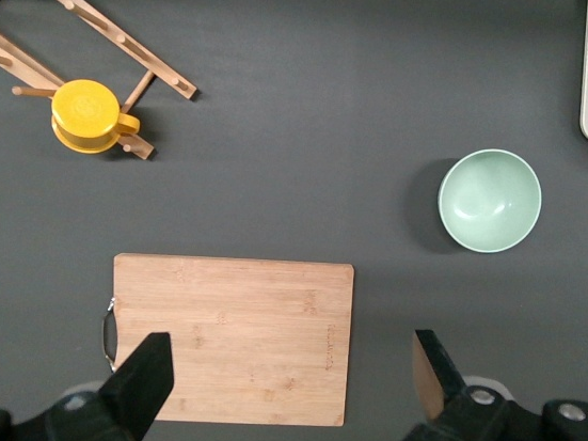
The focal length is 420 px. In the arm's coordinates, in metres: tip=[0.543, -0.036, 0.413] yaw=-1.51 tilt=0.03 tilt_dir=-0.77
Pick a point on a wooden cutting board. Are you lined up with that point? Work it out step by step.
Wooden cutting board: pixel (258, 329)
Where the gripper would land: (307, 224)
Error right in the picture: about -0.072 m
Error up in the picture: about -0.146 m
Picture right, in the arm's axes = (cos(yaw), sin(yaw)) = (cos(-1.51), sin(-1.51)) = (0.061, -0.998)
Picture up, in the arm's axes = (-sin(yaw), cos(yaw)) = (0.998, 0.061)
Move = error right * picture right + error up * picture up = -0.072 * (0.061, -0.998) + (-0.146) * (0.998, 0.061) = (-0.150, 0.063) m
Target = tip + move = (0.543, -0.036) + (-0.150, 0.063) = (0.393, 0.027) m
Distance to move = sqrt((-0.150)^2 + 0.063^2) = 0.163 m
Lined up (within 0.02 m)? 0.163 >= 0.02, so no
